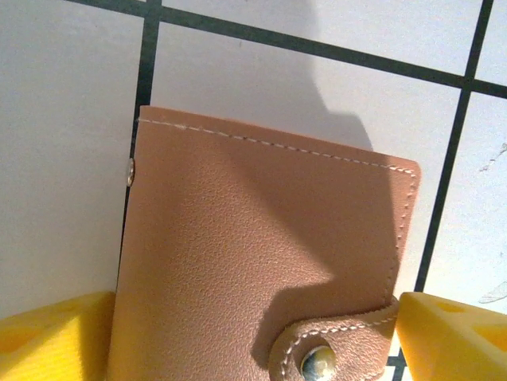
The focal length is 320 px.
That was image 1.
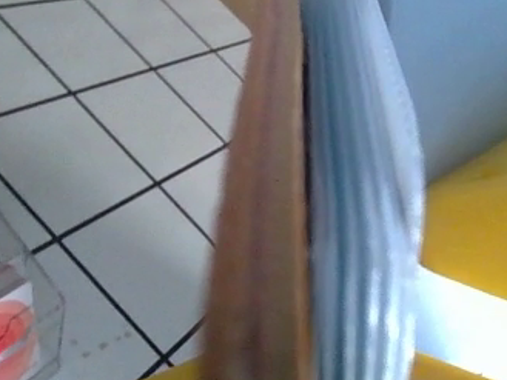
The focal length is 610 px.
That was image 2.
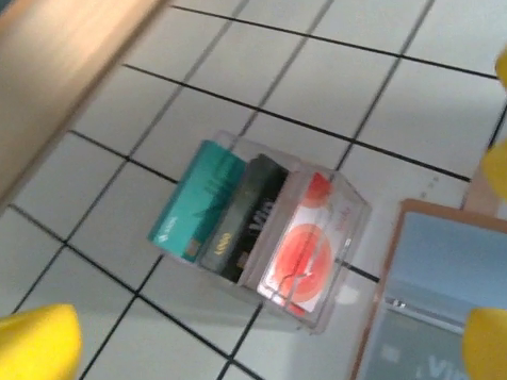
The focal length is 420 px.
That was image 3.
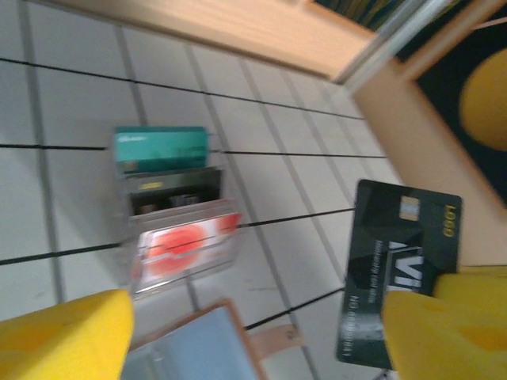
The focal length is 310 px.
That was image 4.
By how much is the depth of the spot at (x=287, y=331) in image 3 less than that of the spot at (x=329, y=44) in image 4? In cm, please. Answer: 33.3
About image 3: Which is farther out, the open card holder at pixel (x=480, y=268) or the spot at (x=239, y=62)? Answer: spot at (x=239, y=62)
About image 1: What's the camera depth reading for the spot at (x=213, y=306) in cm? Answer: 7.0
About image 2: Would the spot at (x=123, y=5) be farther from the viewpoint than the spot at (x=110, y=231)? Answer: yes
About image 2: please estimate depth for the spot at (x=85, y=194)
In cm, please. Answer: 42.7
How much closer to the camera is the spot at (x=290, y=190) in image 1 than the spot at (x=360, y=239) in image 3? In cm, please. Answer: 24.9
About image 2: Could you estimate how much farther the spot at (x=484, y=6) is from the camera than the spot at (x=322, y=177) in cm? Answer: 4.5
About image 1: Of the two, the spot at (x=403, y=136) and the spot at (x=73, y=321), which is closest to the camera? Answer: spot at (x=73, y=321)
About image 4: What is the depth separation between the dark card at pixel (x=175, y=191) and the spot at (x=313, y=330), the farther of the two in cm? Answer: 6.4
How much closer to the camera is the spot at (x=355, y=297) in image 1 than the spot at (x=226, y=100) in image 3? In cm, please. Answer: 34.7
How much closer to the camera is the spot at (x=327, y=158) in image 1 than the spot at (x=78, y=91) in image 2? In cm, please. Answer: 41.8
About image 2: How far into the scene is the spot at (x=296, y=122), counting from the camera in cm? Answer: 6.4
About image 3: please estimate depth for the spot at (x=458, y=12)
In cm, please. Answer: 38.5
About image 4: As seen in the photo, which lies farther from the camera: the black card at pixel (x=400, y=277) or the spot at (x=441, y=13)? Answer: spot at (x=441, y=13)
